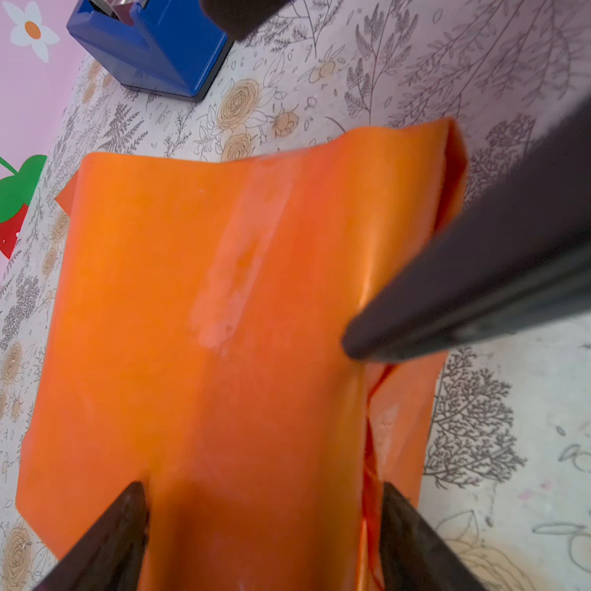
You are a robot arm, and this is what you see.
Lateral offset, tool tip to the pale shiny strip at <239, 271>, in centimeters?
left: 0.6
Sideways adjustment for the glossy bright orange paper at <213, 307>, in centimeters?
left: 1.4
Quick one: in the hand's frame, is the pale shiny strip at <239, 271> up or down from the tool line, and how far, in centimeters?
up: 5.3
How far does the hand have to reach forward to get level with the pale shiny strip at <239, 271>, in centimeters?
3.1
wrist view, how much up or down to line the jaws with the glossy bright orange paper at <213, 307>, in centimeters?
up: 4.3
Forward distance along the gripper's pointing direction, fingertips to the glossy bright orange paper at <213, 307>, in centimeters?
2.9
